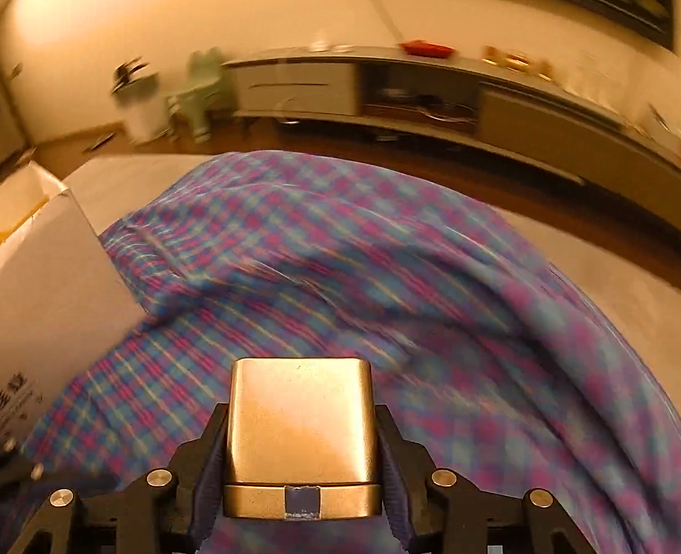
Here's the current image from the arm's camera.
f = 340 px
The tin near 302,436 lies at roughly 0.09 metres from the camera.
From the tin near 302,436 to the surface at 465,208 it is 0.25 metres.
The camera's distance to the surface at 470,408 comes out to 0.17 metres.
